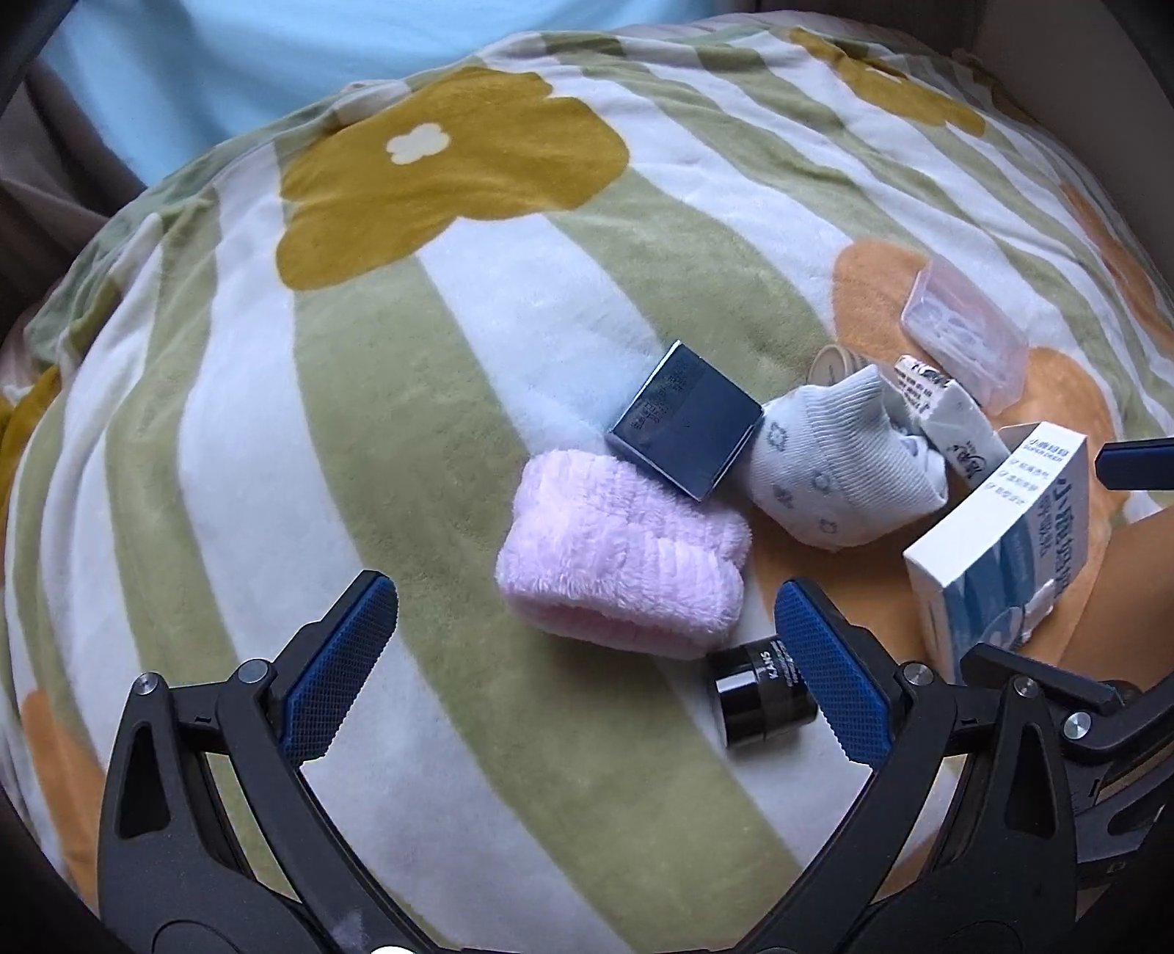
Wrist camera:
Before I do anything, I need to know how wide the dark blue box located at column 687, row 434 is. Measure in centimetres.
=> Somewhere near 3.8 centimetres.
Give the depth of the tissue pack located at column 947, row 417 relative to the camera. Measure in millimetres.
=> That's 120 millimetres.
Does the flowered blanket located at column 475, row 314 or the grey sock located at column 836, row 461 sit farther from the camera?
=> My answer is the flowered blanket.
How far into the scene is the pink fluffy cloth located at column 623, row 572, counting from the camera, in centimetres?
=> It's roughly 11.9 centimetres from the lens.
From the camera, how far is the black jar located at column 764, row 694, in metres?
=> About 0.117 metres from the camera.
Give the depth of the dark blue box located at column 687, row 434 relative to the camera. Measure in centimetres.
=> Looks like 13.9 centimetres.
